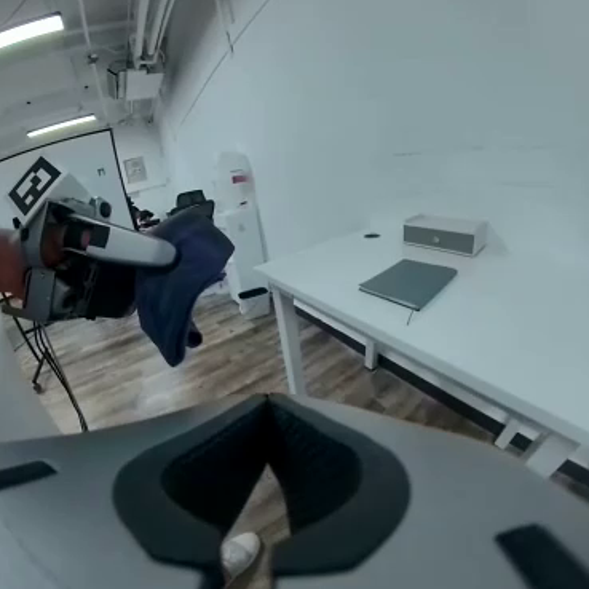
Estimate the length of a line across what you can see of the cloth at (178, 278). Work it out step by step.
Real span ≈ 12.1 cm
Endpoints: (156, 343), (201, 213)
Span in the image = √((201 - 156)² + (343 - 213)²) = 138 px
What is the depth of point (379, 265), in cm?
62.7
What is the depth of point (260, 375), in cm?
125.3
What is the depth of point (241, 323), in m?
1.753
